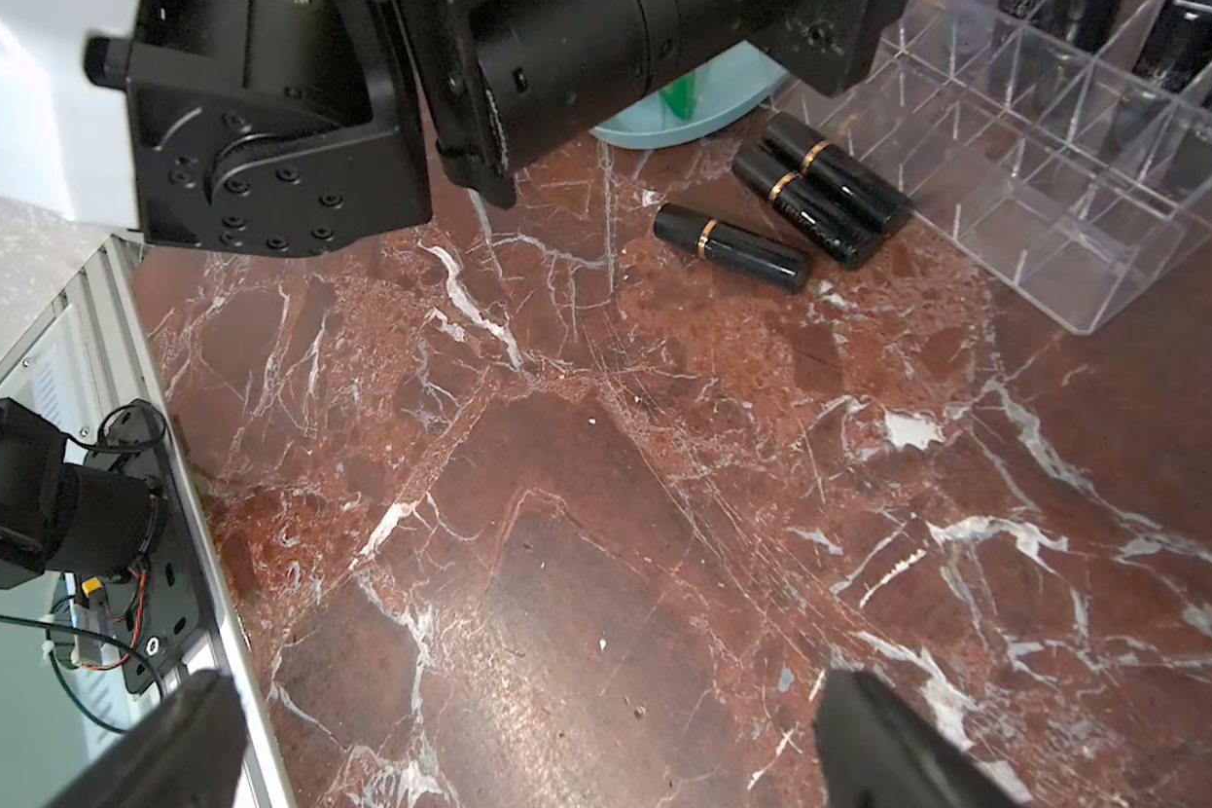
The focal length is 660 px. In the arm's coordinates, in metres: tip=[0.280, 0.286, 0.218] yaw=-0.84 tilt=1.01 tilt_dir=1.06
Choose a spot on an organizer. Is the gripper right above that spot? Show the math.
Organizer: at (1077, 173)
Going straight down, the gripper lands at: (772, 683)
Gap right in the picture ≈ 0.151 m
Gap up in the picture ≈ 0.180 m
Picture right, in the arm's axes = (cos(yaw), sin(yaw)) = (cos(-0.84), sin(-0.84)) = (0.667, -0.745)
Picture up, in the arm's axes = (-sin(yaw), cos(yaw)) = (0.745, 0.667)
Move = gap right * picture right + gap up * picture up = 0.151 * (0.667, -0.745) + 0.180 * (0.745, 0.667) = (0.235, 0.008) m
New position = tip + move = (0.280, 0.286) + (0.235, 0.008) = (0.515, 0.294) m
Length of the move = sqrt(0.235^2 + 0.008^2) = 0.235 m
Lined up (within 0.02 m)? 0.235 >= 0.02, so no
